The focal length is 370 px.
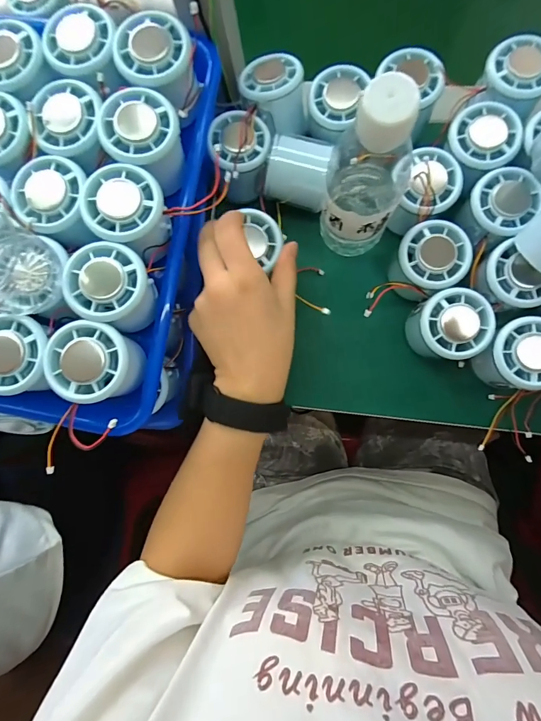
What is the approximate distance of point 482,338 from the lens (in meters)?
0.295

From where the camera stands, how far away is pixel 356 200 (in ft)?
1.053

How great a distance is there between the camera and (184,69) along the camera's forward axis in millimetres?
273

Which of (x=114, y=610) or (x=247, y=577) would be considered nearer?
(x=114, y=610)

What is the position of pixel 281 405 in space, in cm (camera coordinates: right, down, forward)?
(0.9, 3.5, 28.9)

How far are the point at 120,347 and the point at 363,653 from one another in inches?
9.86

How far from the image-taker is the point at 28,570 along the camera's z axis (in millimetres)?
452

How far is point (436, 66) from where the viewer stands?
0.313 meters

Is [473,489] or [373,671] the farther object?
[473,489]

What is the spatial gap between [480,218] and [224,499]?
0.316 meters

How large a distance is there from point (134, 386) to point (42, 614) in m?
0.404

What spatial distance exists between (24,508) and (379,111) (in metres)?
0.605

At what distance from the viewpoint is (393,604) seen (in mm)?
277

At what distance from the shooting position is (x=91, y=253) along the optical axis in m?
0.261

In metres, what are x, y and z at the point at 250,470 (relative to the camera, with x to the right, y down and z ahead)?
(-0.018, 0.096, 0.319)

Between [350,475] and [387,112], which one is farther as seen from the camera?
[350,475]

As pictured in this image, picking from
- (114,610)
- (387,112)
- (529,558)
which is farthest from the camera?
(529,558)

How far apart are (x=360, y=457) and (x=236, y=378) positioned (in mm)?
371

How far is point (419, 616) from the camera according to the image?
259mm

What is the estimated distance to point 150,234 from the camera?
27.3cm

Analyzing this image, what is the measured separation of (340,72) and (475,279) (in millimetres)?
216

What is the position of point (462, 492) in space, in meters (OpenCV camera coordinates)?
(0.241, 0.167, 0.464)

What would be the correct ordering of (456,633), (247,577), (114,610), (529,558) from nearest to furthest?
(456,633) → (114,610) → (247,577) → (529,558)
